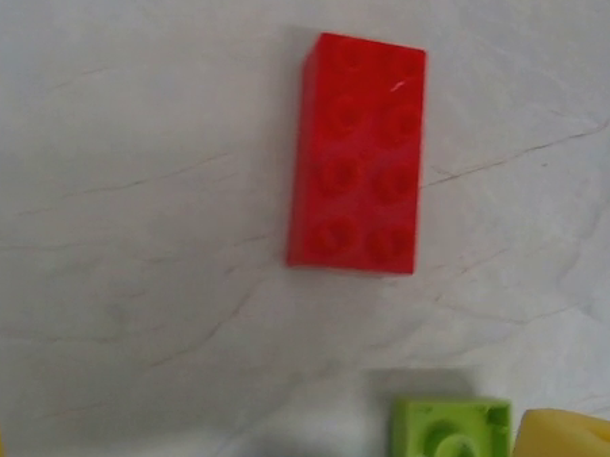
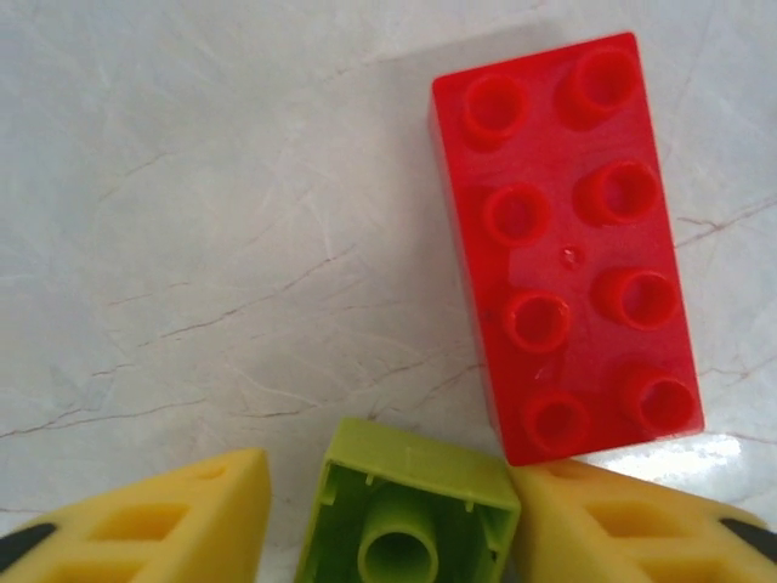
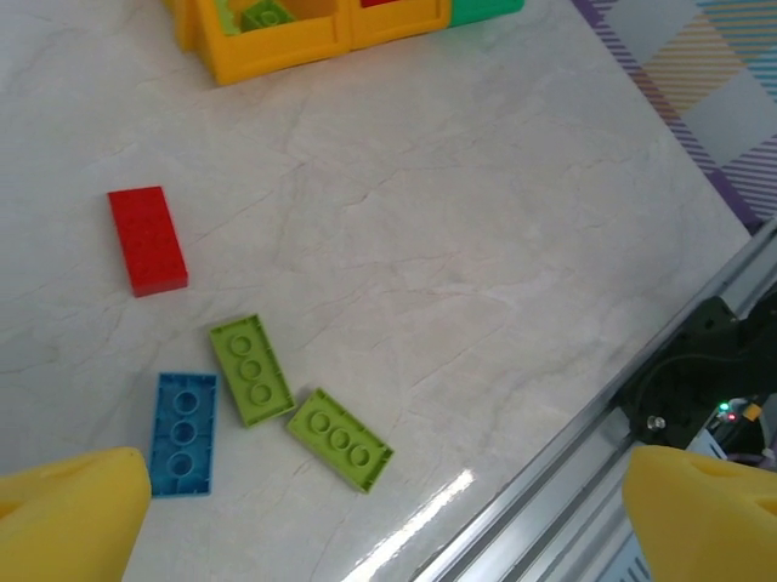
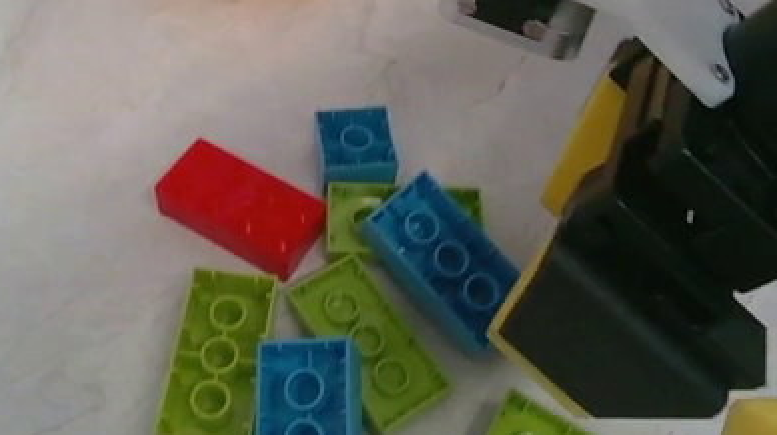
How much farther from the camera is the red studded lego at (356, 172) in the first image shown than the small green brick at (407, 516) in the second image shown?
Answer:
0.062 m
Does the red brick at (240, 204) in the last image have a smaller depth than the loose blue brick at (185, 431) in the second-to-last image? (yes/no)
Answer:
no
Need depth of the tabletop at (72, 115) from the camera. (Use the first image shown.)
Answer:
0.148 m
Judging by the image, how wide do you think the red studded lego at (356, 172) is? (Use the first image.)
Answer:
0.033 m
